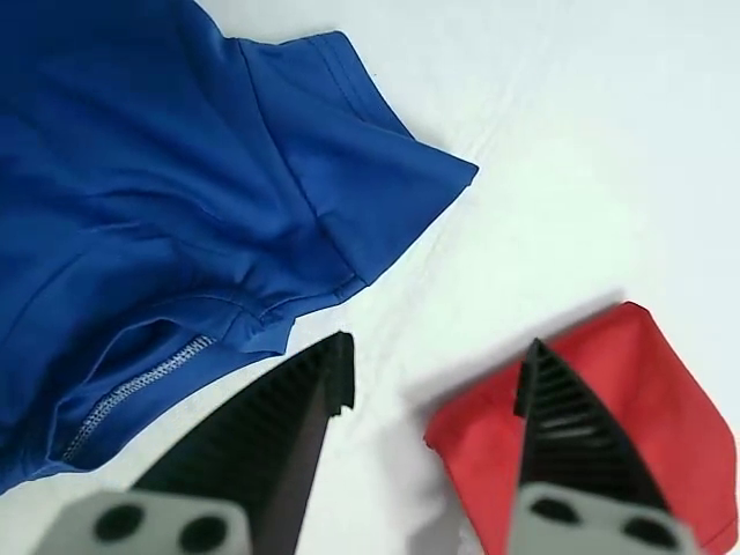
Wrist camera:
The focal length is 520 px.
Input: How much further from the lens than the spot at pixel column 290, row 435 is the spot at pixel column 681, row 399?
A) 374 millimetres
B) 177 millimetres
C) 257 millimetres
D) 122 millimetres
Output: B)
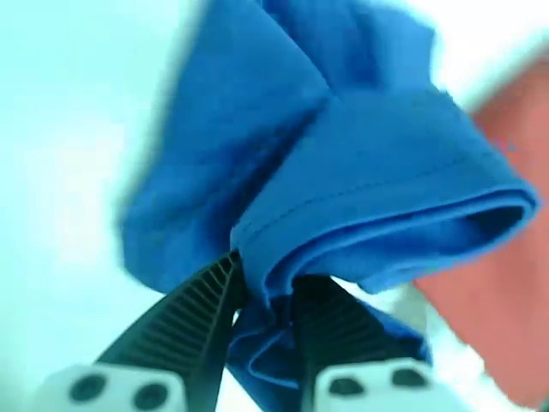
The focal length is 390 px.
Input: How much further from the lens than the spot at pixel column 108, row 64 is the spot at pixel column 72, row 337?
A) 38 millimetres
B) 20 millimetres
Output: A)
